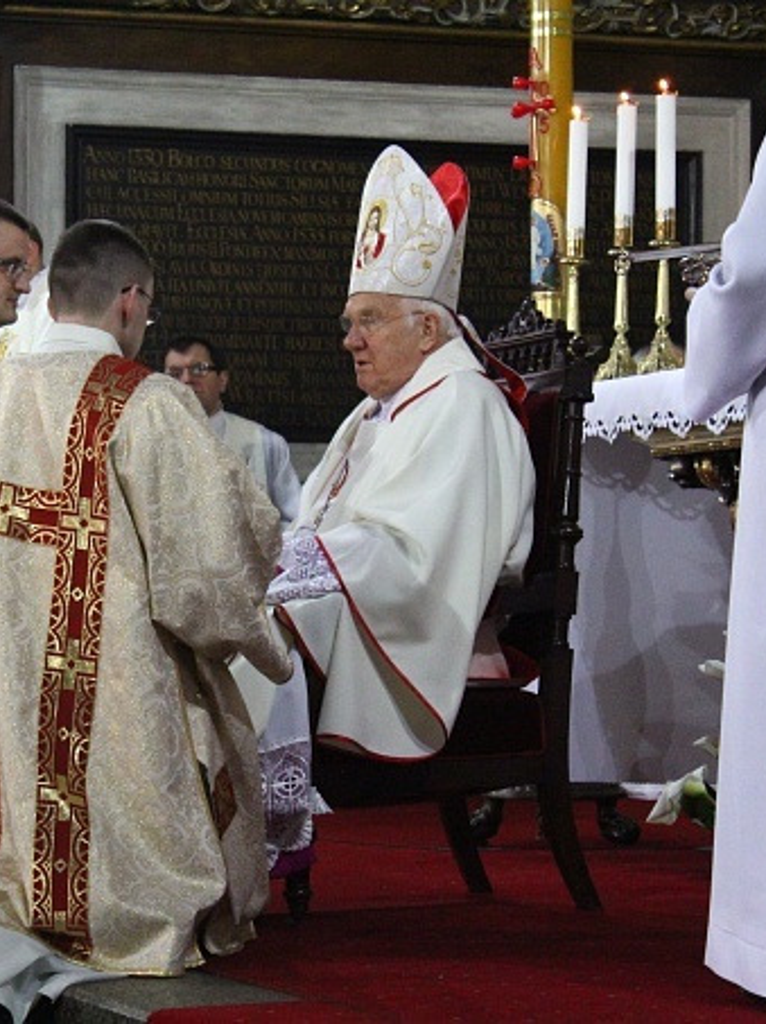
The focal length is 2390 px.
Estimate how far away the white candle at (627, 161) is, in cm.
655.3
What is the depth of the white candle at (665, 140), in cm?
644.5
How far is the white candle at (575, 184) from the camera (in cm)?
661.7
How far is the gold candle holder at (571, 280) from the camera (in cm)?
698.4
